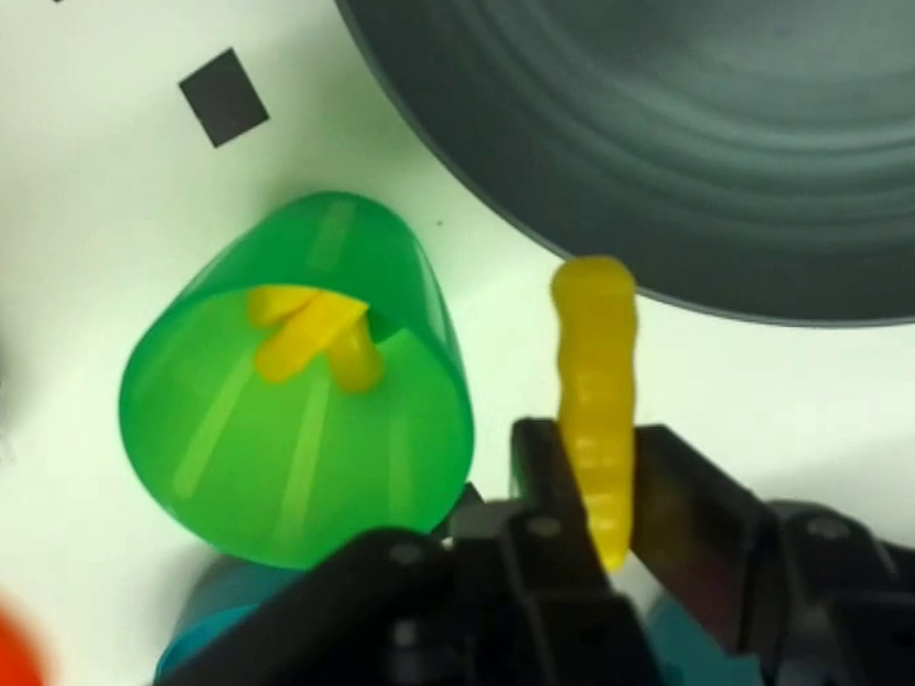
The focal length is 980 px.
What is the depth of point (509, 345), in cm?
29.1
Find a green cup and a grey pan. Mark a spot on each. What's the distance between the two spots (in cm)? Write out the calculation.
Green cup: pixel (294, 463), depth ~ 25.7 cm
Grey pan: pixel (864, 96), depth ~ 24.2 cm
Difference across the image ~ 17.0 cm
Depth difference = 25.7 - 24.2 = 1.5 cm
Distance = sqrt(difference across the image**2 + depth difference**2) = sqrt(17.0**2 + 1.5**2) = 17.1 cm
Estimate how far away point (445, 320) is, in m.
0.22
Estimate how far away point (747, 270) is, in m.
0.25
